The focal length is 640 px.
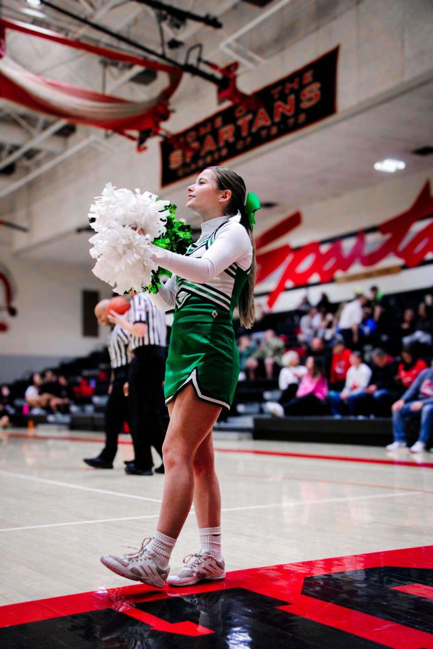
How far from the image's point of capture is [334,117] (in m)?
10.3

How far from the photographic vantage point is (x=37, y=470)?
6.00 metres

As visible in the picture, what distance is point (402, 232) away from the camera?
1327 cm

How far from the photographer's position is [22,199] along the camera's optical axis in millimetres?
20891

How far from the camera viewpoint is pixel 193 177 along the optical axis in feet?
42.2

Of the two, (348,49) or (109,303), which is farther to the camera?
(348,49)

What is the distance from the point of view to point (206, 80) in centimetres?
1155

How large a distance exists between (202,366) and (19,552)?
1185 millimetres

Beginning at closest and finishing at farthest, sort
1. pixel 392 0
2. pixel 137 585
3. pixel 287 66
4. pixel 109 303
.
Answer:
pixel 137 585, pixel 109 303, pixel 392 0, pixel 287 66

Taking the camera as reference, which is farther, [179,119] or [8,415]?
[8,415]

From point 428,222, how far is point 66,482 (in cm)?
1001

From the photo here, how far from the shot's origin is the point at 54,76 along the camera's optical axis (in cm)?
1405

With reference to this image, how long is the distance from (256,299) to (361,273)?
3.90m

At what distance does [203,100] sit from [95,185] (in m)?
4.92

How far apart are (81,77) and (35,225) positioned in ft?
22.1

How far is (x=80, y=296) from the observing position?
23.6 m

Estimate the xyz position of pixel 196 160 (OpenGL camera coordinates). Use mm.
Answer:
(-397, 3324, -12961)

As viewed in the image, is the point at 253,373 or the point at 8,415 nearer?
the point at 253,373

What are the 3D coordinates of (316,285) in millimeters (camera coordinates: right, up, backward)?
(2425, 933, -15492)

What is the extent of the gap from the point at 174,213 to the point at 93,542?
4.94 feet

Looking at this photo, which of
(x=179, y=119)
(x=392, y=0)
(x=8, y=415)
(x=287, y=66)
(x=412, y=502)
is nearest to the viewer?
(x=412, y=502)

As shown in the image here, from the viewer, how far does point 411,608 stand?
1882mm

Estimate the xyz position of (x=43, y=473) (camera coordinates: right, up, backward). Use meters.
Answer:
(-1.54, -1.32, -5.68)
